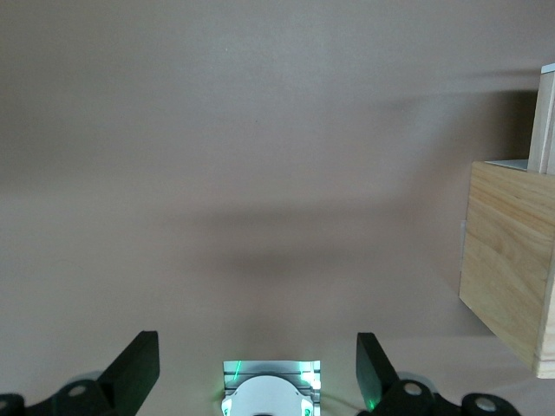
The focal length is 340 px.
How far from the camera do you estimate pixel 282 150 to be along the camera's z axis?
1.633 feet

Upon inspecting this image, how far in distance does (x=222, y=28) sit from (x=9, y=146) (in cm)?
36.8

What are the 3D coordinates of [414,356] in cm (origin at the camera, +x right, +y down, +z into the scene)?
(24.1, 26.1, 60.1)

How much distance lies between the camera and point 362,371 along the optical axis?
5.45 inches

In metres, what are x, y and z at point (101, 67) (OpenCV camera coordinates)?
(-0.253, -0.204, 0.470)

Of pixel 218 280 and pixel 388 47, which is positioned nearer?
pixel 388 47

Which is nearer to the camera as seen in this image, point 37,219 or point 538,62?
point 538,62

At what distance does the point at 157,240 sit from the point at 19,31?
345mm

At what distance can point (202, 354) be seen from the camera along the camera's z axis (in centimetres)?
61.0

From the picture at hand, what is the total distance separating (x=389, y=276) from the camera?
0.556 metres

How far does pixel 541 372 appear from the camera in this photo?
0.389m

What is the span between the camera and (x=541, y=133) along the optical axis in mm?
386

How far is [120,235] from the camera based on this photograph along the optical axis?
544mm

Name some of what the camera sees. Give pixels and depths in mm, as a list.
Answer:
- box (506, 268): 437 mm

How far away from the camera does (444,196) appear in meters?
0.515

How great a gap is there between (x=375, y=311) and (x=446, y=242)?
16.4 cm

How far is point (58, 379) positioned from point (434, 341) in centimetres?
70.1
